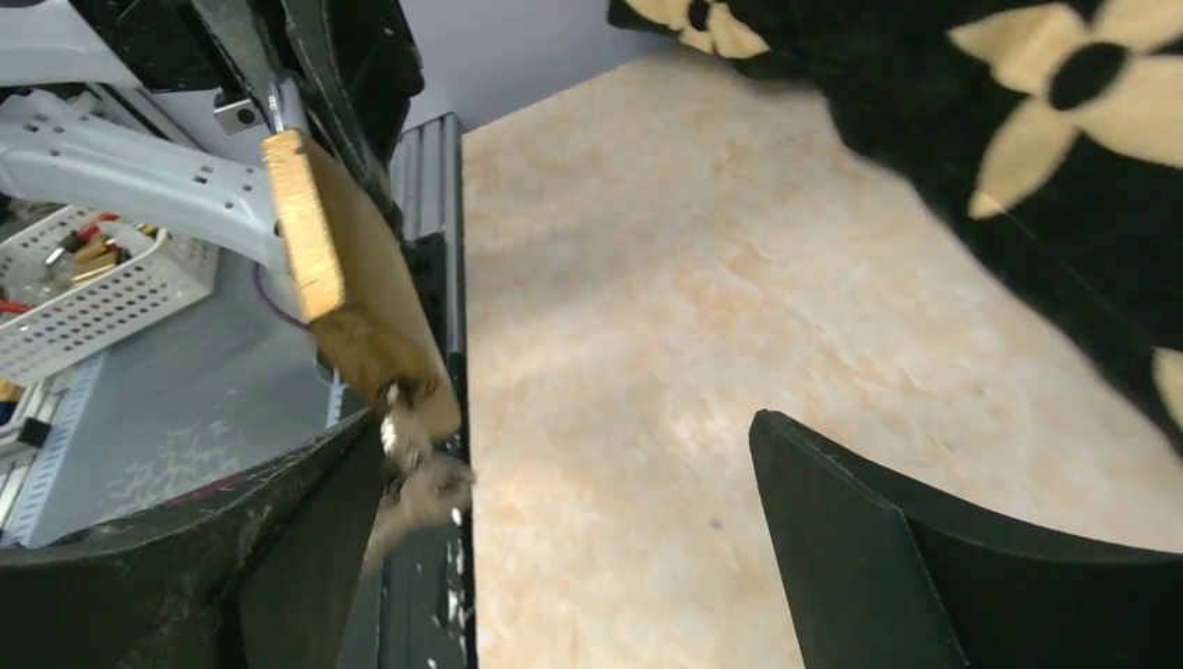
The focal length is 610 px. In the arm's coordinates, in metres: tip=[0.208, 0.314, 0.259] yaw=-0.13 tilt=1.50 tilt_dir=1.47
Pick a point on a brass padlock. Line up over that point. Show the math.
Brass padlock: at (355, 286)
Going straight down, the gripper lands at: (720, 617)
Offset right in the image ≈ -0.025 m
Offset up in the image ≈ 0.005 m
Image right, in the arm's axes = (cos(yaw), sin(yaw)) = (cos(-0.13), sin(-0.13)) = (0.992, -0.130)
Image up, in the arm's axes = (-sin(yaw), cos(yaw)) = (0.130, 0.992)
Move = offset right × image right + offset up × image up = -0.025 × (0.992, -0.130) + 0.005 × (0.130, 0.992) = (-0.024, 0.008) m
Goal = tip + move = (0.208, 0.314) + (-0.024, 0.008) = (0.184, 0.322) m
Length of the move = √((-0.024)² + 0.008²) = 0.025 m
Lined up to begin with (within 0.02 m)? 0.025 ≥ 0.02, so no
